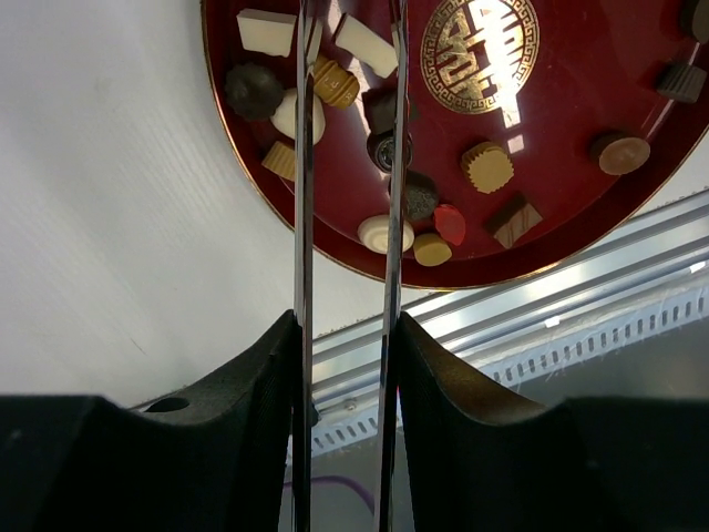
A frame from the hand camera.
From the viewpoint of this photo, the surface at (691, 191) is 31.9 cm away.
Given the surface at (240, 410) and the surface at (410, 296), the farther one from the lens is the surface at (410, 296).
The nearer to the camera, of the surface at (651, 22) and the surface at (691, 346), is the surface at (651, 22).
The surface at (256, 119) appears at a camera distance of 23.6 cm.
